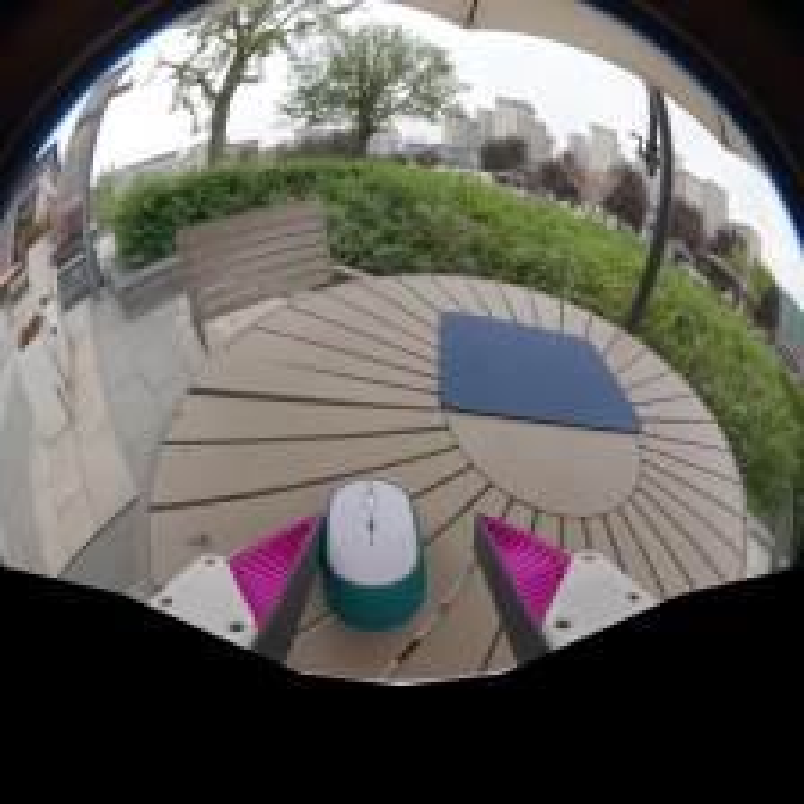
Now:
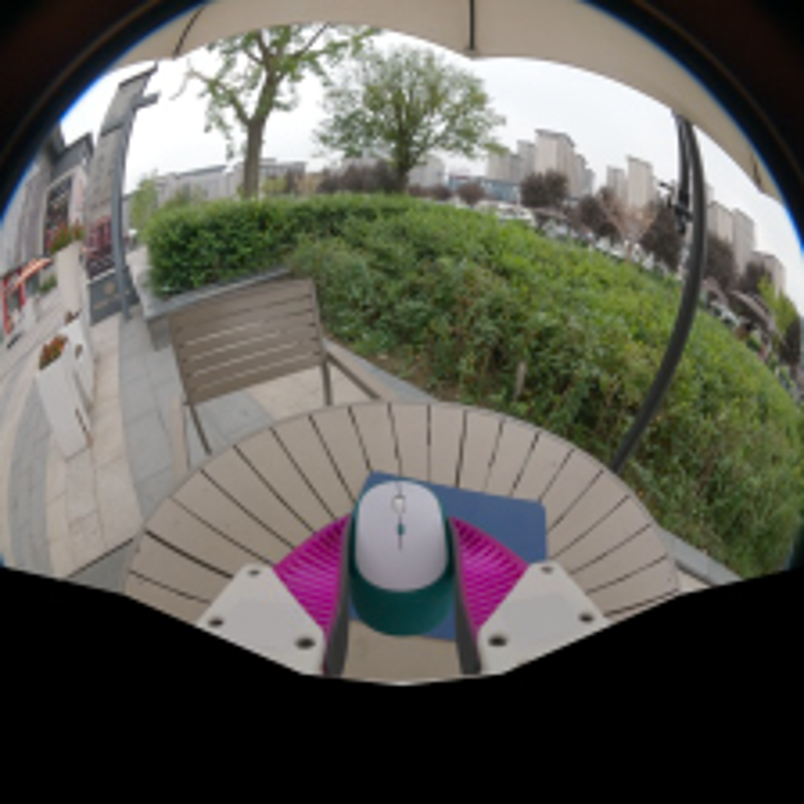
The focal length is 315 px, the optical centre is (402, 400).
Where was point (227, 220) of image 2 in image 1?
[199, 185]
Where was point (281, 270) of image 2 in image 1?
hidden
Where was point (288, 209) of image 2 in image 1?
[257, 173]
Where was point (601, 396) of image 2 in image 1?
hidden
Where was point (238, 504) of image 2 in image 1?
[311, 343]
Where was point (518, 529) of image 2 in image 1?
[578, 353]
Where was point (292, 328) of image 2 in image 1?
[300, 246]
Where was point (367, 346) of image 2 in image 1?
hidden
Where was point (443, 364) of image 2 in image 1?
hidden
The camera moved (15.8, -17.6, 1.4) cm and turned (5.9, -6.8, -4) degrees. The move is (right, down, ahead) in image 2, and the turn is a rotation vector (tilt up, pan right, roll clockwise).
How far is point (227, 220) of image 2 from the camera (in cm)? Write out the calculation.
Same point in image 1: (199, 185)
Lens distortion: too large to triangulate
Depth ≈ 229.0 cm
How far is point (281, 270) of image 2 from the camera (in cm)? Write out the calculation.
Same point in image 1: hidden, so can't triangulate
Depth ≈ 293.9 cm
